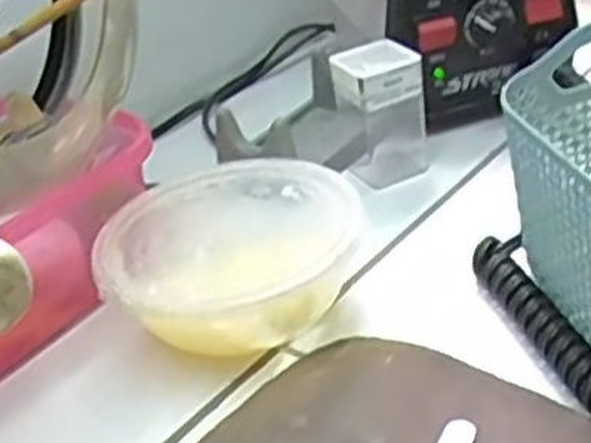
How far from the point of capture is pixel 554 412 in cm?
31.8

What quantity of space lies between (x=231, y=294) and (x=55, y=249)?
94 mm

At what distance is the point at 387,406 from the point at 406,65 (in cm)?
17.8

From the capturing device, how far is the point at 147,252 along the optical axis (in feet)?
1.23

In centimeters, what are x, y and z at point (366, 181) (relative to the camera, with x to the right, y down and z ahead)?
(3.6, -2.0, 48.0)

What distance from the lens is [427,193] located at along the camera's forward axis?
0.46 m

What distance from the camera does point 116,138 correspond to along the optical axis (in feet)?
1.34

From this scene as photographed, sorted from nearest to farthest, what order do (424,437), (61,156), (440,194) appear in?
(424,437), (61,156), (440,194)

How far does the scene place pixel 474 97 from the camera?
1.655ft

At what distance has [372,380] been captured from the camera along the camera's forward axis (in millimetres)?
347

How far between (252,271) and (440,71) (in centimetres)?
19.2

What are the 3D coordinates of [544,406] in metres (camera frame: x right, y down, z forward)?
(0.085, 0.063, 0.320)

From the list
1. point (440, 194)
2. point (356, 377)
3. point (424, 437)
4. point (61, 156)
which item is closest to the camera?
point (424, 437)

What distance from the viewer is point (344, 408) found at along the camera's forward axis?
33.7cm

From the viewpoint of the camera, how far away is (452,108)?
503 mm

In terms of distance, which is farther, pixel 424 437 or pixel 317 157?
pixel 317 157

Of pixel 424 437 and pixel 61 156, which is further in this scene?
pixel 61 156

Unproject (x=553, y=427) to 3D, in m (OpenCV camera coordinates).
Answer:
(0.086, 0.069, 0.314)

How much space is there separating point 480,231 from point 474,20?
126 millimetres

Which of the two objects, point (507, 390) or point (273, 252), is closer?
point (507, 390)

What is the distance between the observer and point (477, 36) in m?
0.48

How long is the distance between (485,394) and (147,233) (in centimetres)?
14.7
